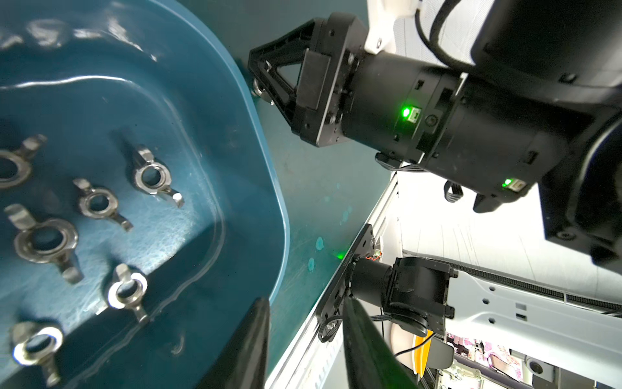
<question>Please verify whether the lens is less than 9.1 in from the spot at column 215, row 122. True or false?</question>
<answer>true</answer>
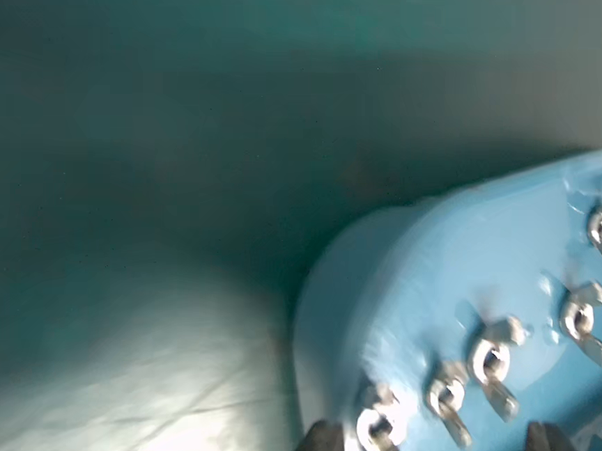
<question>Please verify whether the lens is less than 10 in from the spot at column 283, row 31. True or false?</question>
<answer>true</answer>
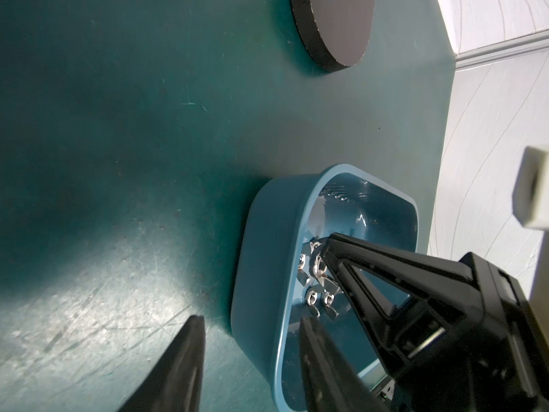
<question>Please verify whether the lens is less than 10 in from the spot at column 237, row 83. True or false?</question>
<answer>true</answer>
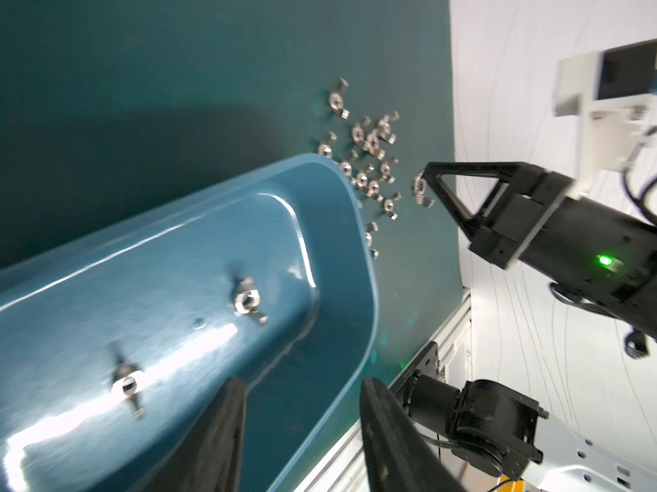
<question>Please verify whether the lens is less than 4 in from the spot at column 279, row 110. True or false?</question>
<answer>false</answer>
